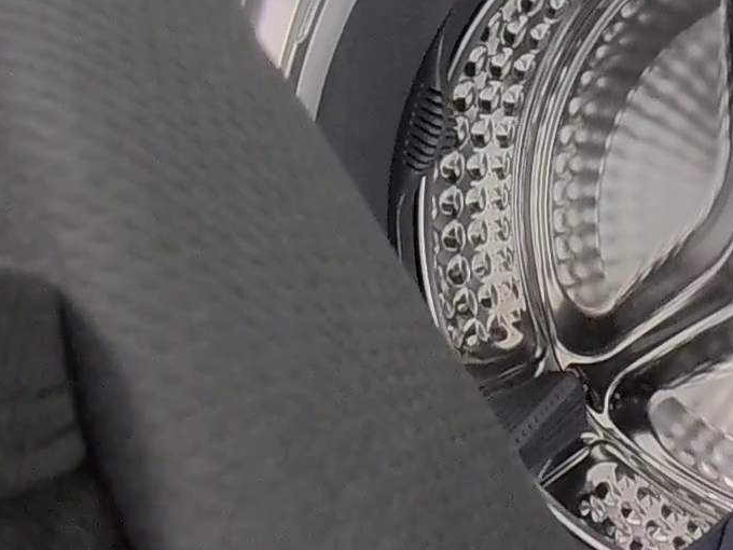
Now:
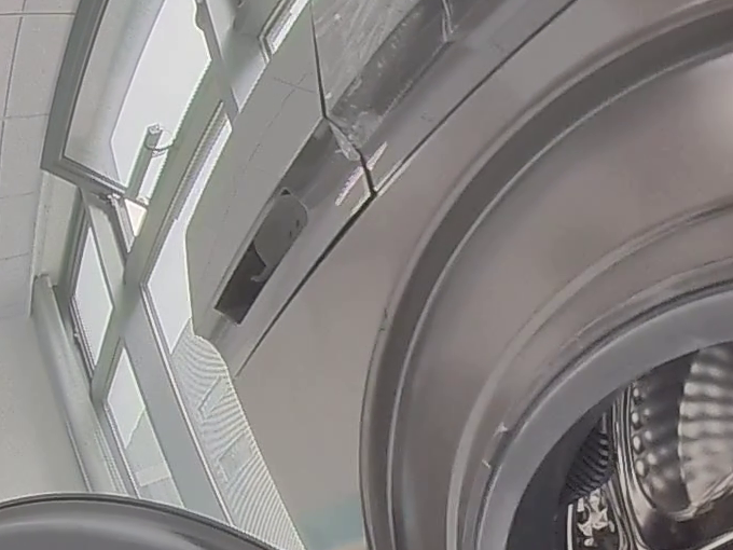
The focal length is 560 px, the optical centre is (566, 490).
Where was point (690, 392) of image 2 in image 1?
[608, 166]
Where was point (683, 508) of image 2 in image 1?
[601, 303]
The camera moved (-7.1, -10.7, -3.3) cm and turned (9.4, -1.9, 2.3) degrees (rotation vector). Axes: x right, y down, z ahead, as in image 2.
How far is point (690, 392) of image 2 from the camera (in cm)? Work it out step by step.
Same point in image 1: (608, 166)
Lens distortion: too large to triangulate
Depth: about 48.8 cm
